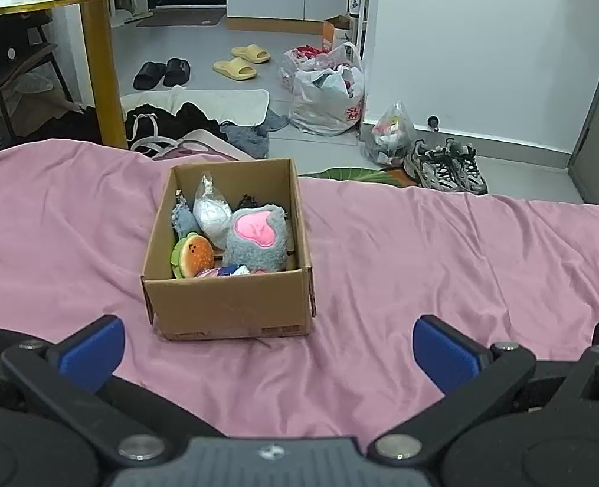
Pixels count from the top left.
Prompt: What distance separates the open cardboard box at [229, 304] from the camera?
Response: Approx. 39.3 cm

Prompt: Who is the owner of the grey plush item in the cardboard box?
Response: The photo does not reveal who owns the grey plush item.

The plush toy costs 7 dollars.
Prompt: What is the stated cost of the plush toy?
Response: The stated cost of the plush toy is 7 dollars.

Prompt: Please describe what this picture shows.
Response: An open cardboard box holding soft toys and other items rests on a pink sheet in front of a gripper, with footwear, bags and clothing on the floor behind it.

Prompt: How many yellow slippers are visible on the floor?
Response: Two yellow slippers.

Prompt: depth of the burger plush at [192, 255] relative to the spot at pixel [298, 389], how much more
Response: Approx. 6.9 cm

